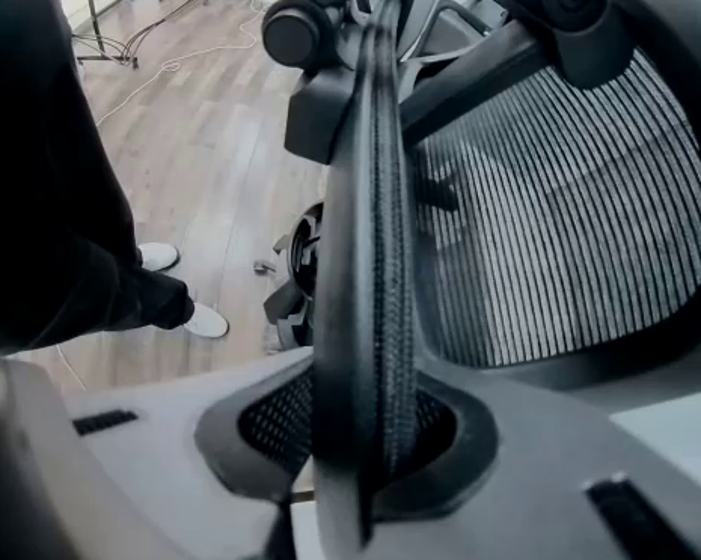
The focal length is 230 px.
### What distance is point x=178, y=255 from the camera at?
0.878 meters.

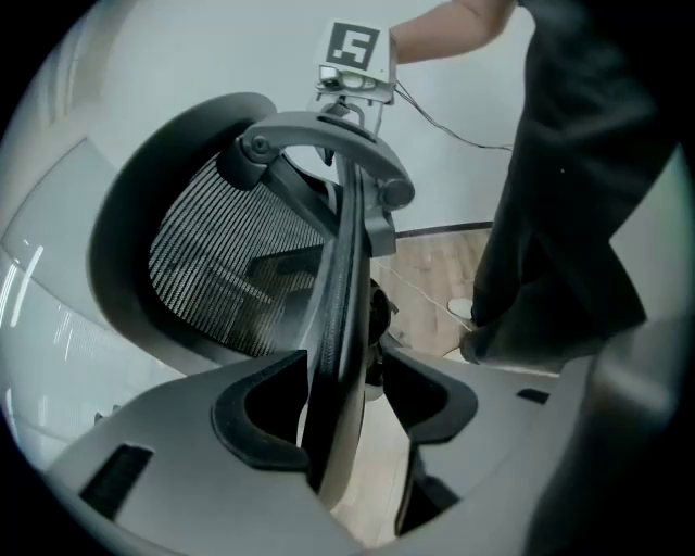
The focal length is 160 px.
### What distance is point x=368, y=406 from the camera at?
0.849 meters.

